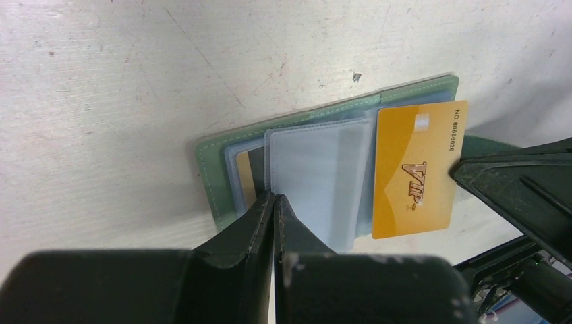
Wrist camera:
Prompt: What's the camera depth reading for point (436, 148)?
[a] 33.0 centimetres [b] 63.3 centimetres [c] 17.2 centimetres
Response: [c] 17.2 centimetres

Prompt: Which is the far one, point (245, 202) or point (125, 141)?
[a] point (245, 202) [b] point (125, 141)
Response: [a] point (245, 202)

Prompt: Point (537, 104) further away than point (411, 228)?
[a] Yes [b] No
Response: [a] Yes

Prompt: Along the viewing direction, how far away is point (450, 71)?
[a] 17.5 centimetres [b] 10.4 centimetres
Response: [a] 17.5 centimetres

